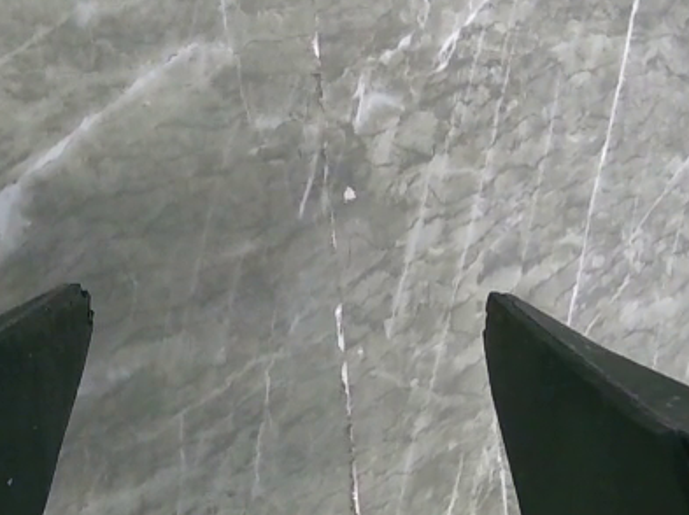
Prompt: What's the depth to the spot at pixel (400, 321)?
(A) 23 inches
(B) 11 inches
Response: (B) 11 inches

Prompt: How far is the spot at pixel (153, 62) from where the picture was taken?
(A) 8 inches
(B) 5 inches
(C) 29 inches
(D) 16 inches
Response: (A) 8 inches

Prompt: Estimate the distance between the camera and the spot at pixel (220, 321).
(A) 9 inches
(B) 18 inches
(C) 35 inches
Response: (A) 9 inches

